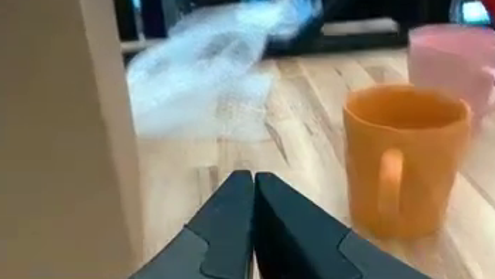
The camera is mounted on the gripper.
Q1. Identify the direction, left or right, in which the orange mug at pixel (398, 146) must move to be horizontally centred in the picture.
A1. left

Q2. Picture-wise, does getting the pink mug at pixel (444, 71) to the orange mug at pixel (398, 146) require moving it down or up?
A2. down

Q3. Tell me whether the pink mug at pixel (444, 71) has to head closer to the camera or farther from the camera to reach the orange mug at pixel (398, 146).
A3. closer

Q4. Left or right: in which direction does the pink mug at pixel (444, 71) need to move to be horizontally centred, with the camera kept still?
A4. left

